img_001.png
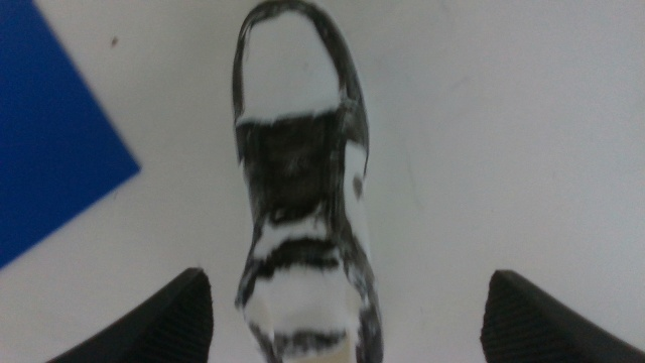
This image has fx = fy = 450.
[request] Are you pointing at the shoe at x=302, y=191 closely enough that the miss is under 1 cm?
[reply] no
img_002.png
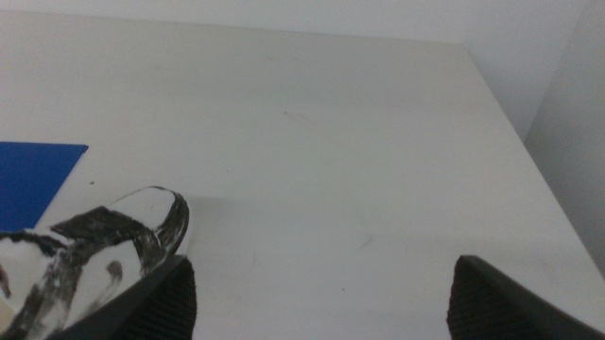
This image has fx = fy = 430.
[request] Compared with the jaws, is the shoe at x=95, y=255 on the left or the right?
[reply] left
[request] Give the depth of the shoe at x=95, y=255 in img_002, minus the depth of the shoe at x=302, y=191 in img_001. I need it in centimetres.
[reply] 6.8 cm
